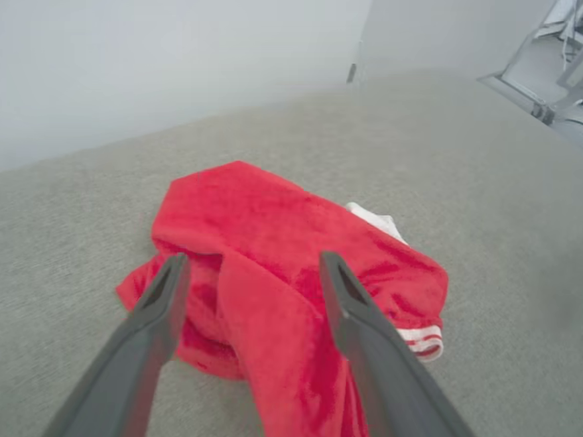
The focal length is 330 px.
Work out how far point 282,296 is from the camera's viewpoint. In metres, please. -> Around 0.18 metres
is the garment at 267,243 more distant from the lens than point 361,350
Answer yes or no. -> Yes
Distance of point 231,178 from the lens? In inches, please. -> Around 10 inches
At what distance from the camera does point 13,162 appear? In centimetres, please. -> Around 39 centimetres
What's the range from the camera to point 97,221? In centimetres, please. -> Around 28 centimetres
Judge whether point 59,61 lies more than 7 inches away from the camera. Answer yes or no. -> Yes
